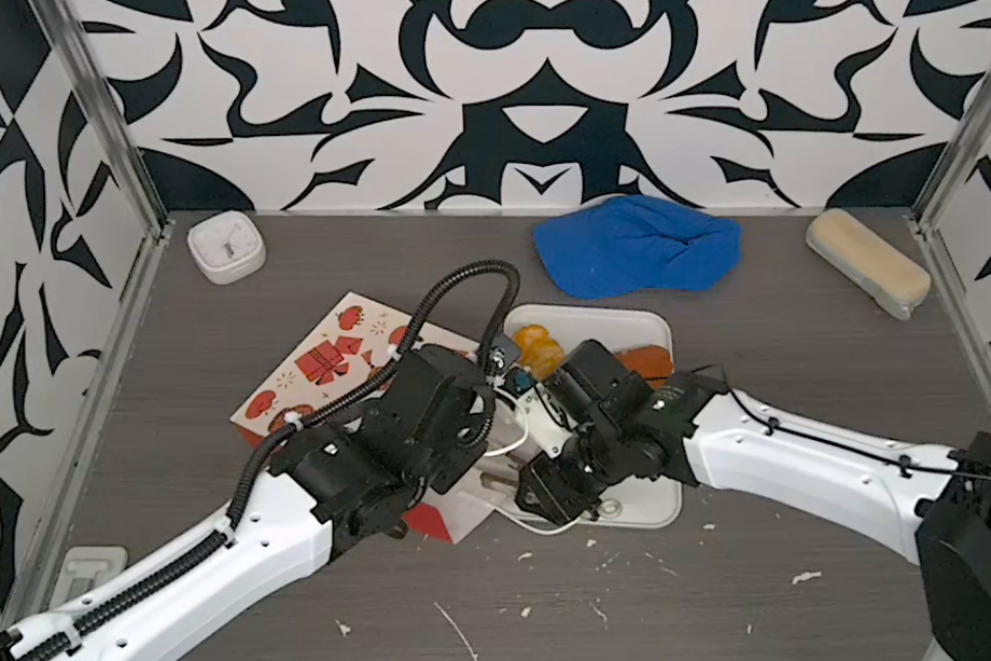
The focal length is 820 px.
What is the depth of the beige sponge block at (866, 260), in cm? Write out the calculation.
True span ~ 18.9 cm
Endpoints: (809, 219), (924, 302)
Apparent span = sqrt((924 - 809)**2 + (302 - 219)**2) = 142 px
Depth = focal length * true span / apparent span = 820 * 18.9 / 142 = 109.1 cm
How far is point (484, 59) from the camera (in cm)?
107.8
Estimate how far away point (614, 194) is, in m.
1.25
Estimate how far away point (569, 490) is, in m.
0.77
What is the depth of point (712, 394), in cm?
63.0
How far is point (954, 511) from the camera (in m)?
0.47
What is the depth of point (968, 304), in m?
1.19
